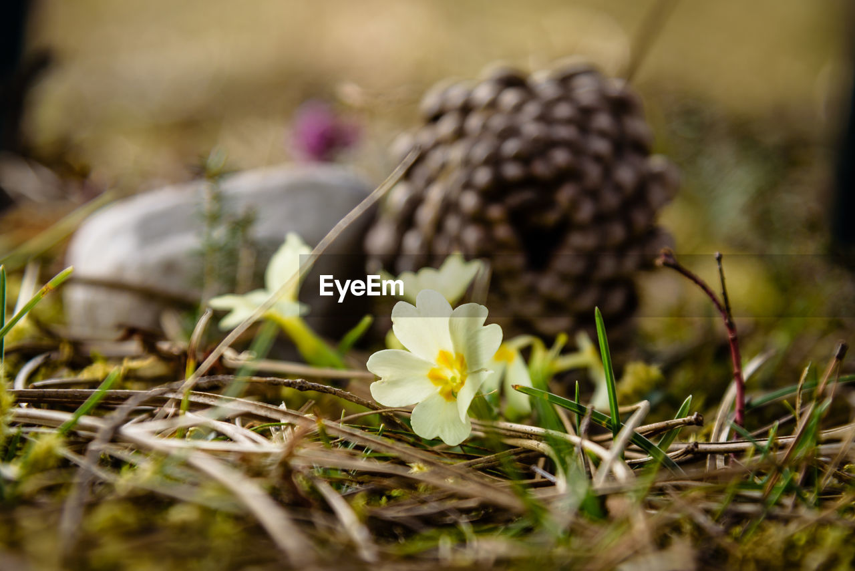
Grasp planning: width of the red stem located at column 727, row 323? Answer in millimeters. approx. 2 millimeters
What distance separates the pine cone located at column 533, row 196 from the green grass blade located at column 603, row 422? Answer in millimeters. approx. 101 millimeters
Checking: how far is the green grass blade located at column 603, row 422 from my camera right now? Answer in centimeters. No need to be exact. approx. 13 centimeters
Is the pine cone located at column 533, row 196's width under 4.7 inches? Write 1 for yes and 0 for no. 1
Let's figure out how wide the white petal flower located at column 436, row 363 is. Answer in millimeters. approx. 27 millimeters
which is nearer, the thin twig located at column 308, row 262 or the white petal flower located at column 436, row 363 the white petal flower
